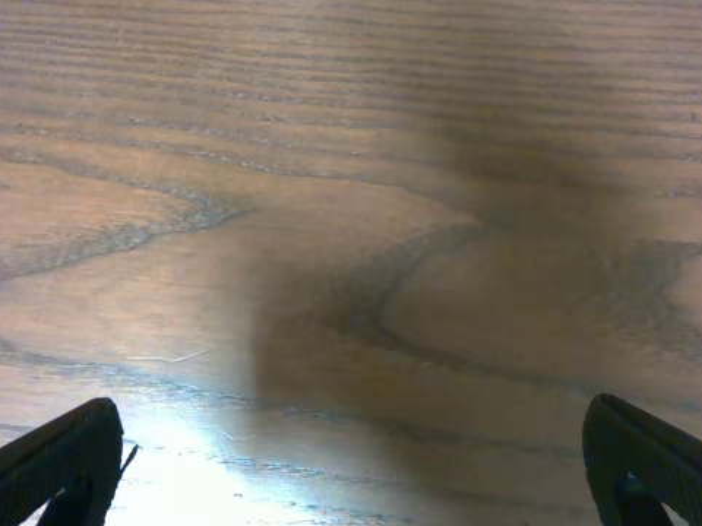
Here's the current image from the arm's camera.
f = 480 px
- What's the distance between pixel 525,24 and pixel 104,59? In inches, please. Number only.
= 6.3
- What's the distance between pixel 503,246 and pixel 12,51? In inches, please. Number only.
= 7.6
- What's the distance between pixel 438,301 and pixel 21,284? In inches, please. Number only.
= 5.5
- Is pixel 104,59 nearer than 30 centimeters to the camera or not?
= yes
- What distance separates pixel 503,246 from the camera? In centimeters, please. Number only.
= 16.4
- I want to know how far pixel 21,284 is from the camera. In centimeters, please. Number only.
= 15.8
